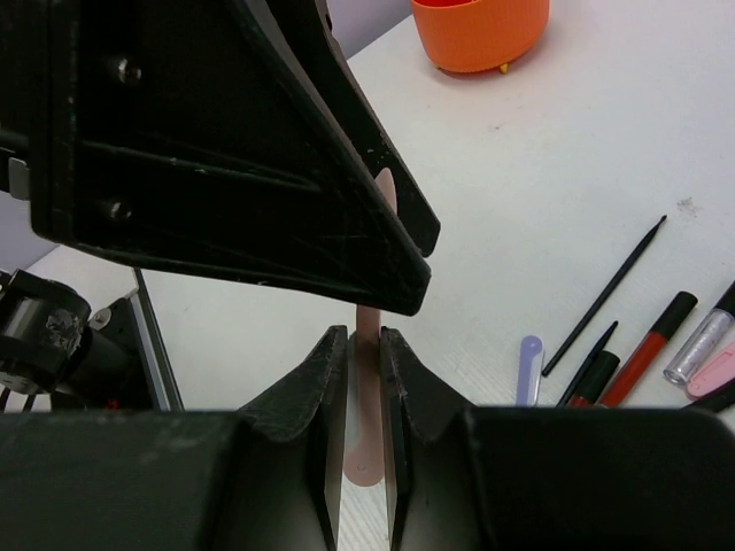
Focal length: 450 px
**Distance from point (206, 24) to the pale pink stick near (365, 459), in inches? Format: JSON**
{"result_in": 5.6}

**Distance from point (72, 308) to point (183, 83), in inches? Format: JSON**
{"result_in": 14.0}

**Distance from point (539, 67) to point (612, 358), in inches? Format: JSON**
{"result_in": 13.7}

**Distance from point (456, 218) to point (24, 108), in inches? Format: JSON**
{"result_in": 14.4}

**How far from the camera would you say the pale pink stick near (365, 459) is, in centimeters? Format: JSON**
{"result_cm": 16.2}

